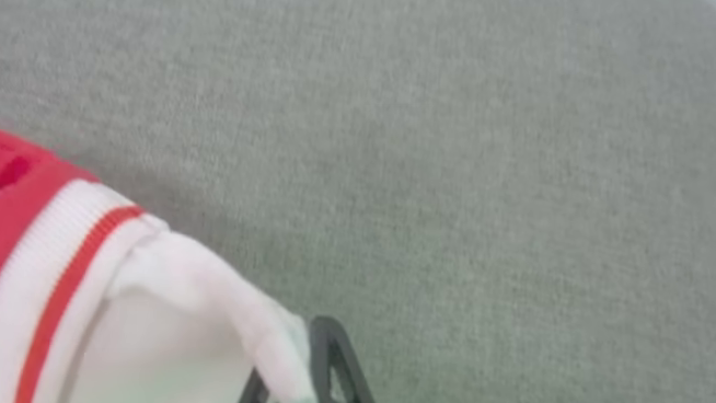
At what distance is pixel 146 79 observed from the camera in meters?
0.219

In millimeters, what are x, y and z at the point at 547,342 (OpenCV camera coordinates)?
(70, 53, 206)

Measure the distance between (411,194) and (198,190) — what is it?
8.4cm

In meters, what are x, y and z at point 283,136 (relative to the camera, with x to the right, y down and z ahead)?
(-0.031, -0.027, 0.222)

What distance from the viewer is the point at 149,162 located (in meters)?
0.205

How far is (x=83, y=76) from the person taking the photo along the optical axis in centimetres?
21.3

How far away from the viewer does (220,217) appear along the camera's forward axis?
20.2 cm

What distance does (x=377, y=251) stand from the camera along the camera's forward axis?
0.211m

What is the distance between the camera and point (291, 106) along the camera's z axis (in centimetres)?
22.7

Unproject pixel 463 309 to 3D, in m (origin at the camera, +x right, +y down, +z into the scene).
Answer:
(0.040, 0.041, 0.208)

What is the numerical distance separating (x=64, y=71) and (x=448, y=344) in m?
0.189

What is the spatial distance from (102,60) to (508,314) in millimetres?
194

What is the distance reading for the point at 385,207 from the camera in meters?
0.218

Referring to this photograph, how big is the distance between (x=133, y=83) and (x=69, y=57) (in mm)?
30

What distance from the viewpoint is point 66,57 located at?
21.5 centimetres

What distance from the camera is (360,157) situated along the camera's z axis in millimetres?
222
